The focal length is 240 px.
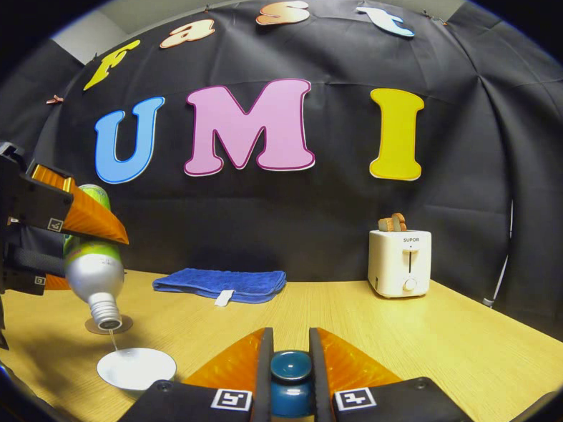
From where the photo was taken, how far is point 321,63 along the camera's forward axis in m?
0.549

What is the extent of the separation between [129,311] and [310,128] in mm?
670

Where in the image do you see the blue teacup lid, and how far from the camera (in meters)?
(290,383), 0.078 meters

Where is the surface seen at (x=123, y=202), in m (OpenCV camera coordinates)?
(-0.547, -0.049, 0.656)

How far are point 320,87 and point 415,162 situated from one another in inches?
14.26

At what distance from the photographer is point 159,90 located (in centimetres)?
59.0

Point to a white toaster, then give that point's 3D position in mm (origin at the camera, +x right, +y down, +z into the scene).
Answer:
(400, 261), at (255, 118, 429)

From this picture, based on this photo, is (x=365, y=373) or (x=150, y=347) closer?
(x=365, y=373)

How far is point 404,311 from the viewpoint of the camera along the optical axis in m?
0.359

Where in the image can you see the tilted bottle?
[94,275]

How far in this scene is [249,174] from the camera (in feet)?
2.044

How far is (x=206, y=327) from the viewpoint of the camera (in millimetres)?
335

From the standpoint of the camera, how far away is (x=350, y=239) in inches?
25.06

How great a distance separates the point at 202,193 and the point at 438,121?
0.741 metres

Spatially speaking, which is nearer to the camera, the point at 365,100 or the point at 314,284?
the point at 365,100

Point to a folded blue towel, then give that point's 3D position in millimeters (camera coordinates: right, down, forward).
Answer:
[220, 284], at (-165, 220, 568)

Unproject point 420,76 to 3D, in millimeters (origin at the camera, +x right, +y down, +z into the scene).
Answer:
(417, -491, 492)

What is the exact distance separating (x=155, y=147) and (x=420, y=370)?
33.07 inches

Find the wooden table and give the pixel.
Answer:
(474, 354)

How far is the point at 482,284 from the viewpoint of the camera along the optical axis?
469 millimetres

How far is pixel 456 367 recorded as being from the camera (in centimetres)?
14.4

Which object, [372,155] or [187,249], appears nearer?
[372,155]
